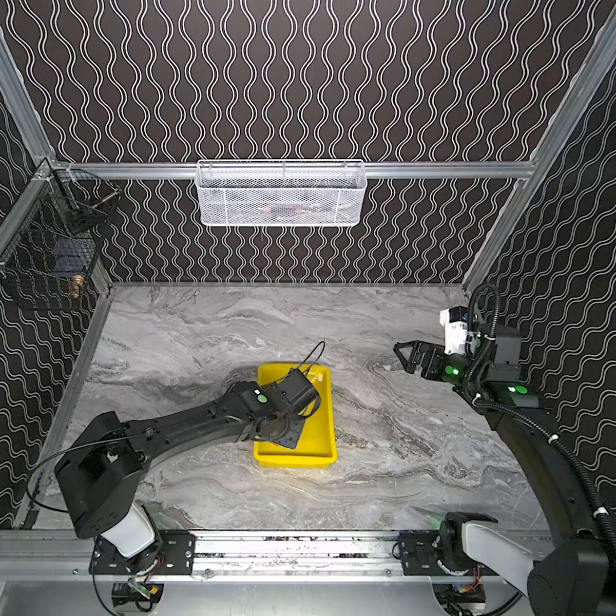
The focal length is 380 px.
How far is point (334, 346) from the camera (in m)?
1.08
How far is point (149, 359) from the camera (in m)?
1.05
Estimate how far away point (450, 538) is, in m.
0.68
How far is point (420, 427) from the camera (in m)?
0.93
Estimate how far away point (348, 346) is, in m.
1.08
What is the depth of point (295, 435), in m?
0.74
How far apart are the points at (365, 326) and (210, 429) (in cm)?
72.9
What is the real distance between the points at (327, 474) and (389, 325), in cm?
48.5
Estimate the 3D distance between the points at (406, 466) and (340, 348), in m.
0.35
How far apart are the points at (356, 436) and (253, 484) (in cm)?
26.9
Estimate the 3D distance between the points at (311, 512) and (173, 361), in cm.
52.0
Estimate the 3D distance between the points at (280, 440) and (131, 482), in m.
0.36
